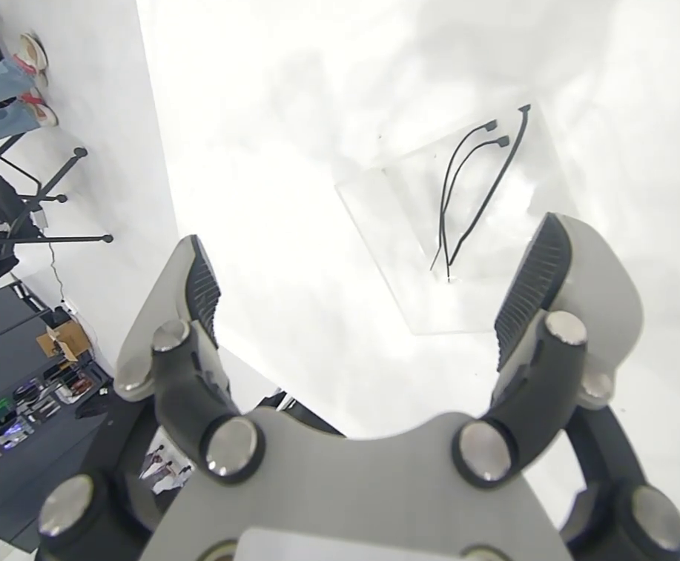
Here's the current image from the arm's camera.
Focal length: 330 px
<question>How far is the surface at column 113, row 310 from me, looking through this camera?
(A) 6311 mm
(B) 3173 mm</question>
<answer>(B)</answer>
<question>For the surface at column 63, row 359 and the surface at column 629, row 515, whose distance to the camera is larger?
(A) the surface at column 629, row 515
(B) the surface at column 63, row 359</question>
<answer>(B)</answer>
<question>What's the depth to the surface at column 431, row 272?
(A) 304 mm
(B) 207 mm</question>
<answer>(B)</answer>
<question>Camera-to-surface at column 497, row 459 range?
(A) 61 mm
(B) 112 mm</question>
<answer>(A)</answer>
